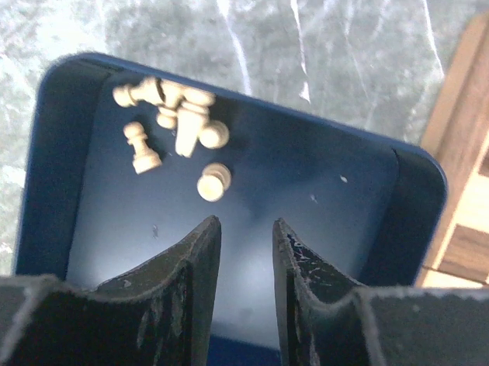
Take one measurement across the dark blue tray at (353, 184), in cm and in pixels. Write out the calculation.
Physical size ≈ 18.5 cm
Edge pixels: (29, 155), (417, 271)
Size in pixels = √((417 − 29)² + (271 − 155)²) = 405 px
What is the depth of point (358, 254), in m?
0.214
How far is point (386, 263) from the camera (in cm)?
19.1
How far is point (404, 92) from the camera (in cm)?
19.7
